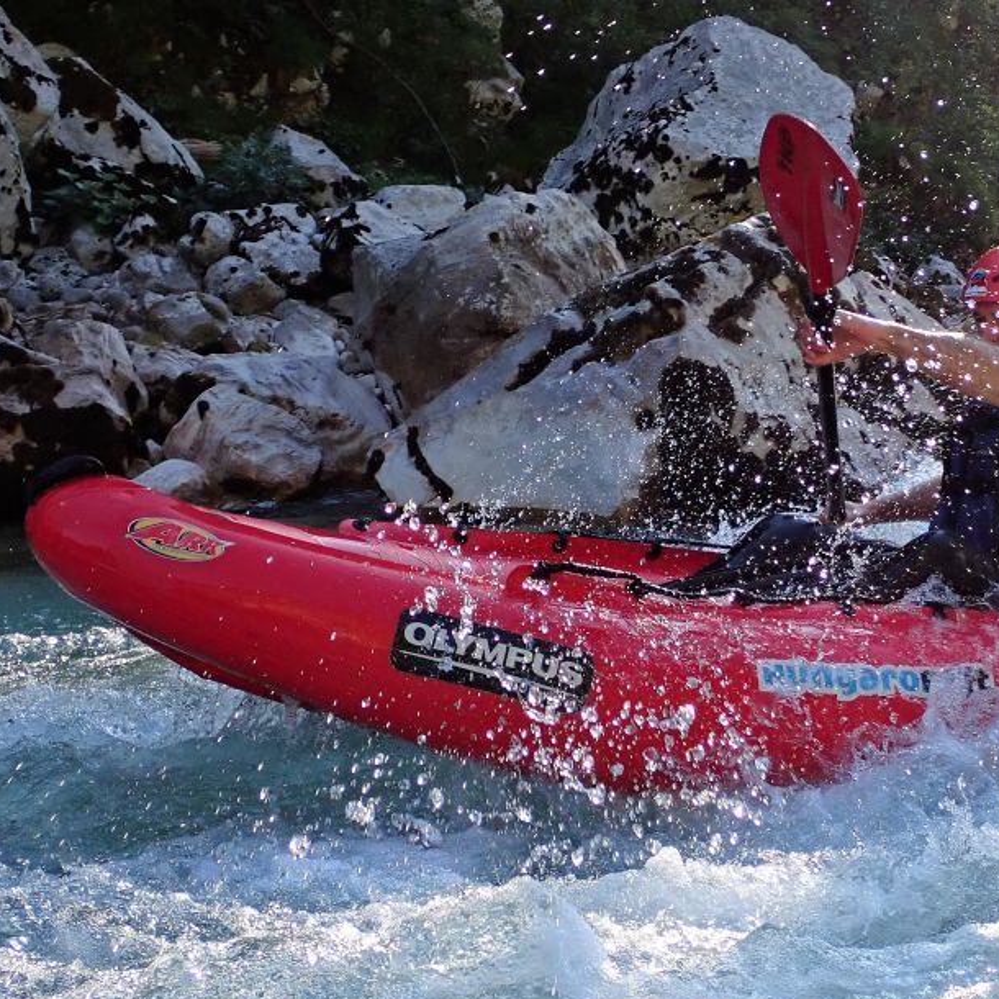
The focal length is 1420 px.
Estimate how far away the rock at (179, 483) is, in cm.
631.6
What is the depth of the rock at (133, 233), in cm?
912.5
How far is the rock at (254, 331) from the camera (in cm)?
805.5
